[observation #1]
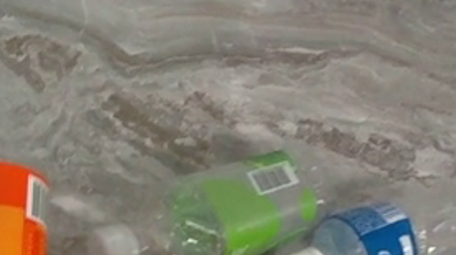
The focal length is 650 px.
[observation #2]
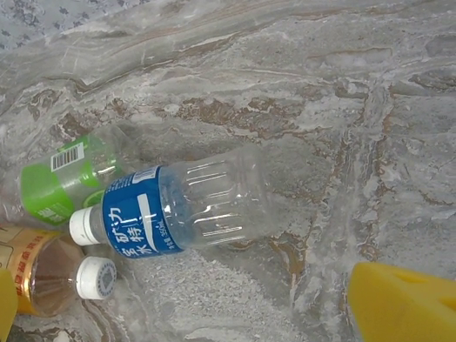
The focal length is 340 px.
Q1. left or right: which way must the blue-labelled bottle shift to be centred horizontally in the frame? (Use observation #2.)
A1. right

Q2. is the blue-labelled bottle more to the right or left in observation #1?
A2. right

